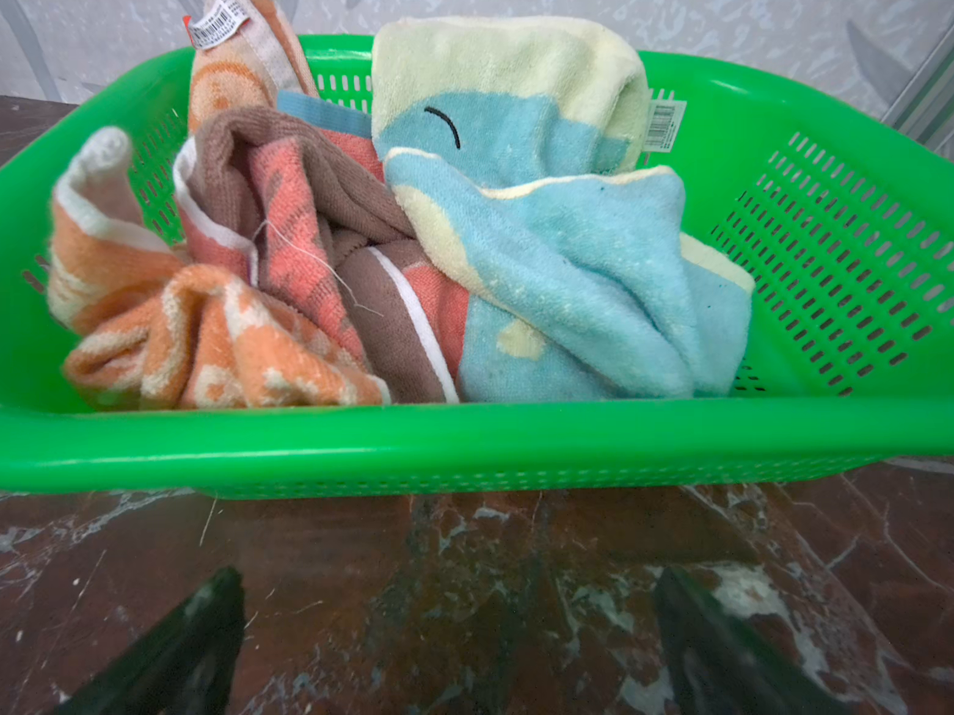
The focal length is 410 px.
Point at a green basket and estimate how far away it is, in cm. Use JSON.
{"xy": [893, 258], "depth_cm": 18.9}
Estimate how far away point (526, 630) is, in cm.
15.0
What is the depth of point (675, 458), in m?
0.101
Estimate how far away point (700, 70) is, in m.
0.264
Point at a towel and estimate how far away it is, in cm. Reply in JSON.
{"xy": [608, 309], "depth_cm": 15.8}
